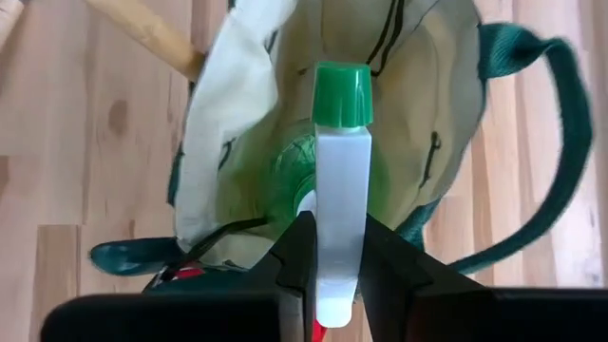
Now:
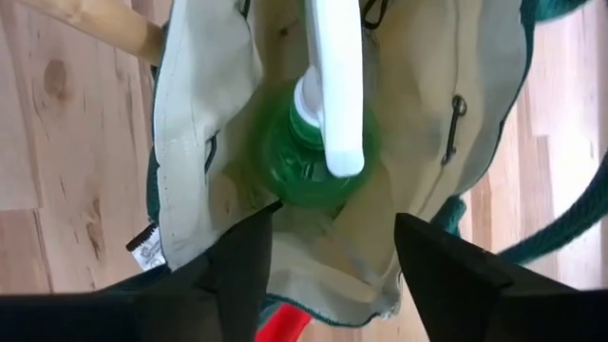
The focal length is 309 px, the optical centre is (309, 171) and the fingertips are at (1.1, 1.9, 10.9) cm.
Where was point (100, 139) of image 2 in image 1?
[144, 169]
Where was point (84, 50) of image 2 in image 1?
[145, 92]
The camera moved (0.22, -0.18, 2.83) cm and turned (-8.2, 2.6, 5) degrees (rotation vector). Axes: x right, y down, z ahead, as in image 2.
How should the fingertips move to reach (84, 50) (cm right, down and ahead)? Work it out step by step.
In image 1: (145, 92)
Lens distortion: small
With the camera's turn undone = (145, 92) rotated by (8.2, -2.6, -5) degrees = (110, 57)
Disparity in x = 110 - 84 = 26 px
Pixels from centre = 110 - 309 = -199 px
Depth = (focal length * move right - pixels from centre * move ahead) / disparity = (309 * 0.22 - (-199) * 2.83) / 26 = (67.98 - (-563.17)) / 26 = 631.15 / 26 = 24.3 cm
Right of the camera ≈ -18.1 cm
Down from the camera ≈ -9.6 cm
From the fingertips = (right, down, depth) - fingertips = (-18.1, -9.6, 24.3) - (1.1, 1.9, 10.9) = (-19.2, -11.5, 13.4) cm
If I closed now, would that point be between the fingertips? no
